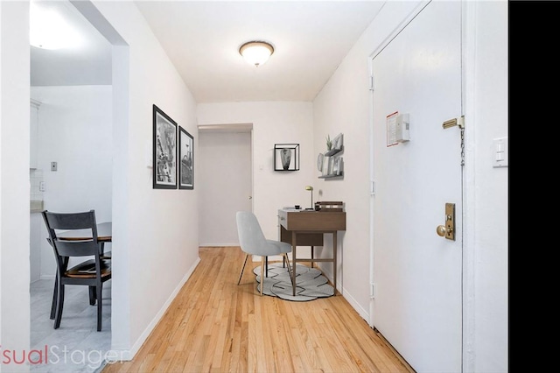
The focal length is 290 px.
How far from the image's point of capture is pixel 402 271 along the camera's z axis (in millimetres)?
1818

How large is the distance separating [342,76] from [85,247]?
277cm

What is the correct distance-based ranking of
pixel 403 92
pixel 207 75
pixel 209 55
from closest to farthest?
1. pixel 403 92
2. pixel 209 55
3. pixel 207 75

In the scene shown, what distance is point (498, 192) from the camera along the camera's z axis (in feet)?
3.72

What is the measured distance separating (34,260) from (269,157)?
3.22 meters

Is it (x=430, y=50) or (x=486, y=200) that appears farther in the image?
(x=430, y=50)

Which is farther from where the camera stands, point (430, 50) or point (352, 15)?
point (352, 15)

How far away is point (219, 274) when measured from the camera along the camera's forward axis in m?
3.71

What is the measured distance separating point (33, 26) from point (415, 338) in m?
3.46

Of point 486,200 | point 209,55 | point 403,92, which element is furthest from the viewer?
point 209,55

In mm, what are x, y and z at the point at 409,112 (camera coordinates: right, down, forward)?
(778, -443, 1727)

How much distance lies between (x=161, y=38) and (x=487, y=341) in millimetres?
2976

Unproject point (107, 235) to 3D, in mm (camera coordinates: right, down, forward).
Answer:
(-1385, 396, 2312)

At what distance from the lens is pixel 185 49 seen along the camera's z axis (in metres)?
2.70

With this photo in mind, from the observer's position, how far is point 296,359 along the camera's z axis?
182 cm

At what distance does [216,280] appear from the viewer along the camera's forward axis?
3.46 meters

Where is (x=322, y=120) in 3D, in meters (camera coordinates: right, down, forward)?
(0.57, -0.89, 3.89)

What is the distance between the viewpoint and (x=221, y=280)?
3.46 meters

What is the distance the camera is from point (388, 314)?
201 cm

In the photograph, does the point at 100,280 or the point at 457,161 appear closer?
the point at 457,161

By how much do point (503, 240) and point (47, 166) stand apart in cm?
442

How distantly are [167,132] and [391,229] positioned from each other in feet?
7.10

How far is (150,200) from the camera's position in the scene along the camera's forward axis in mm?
2283
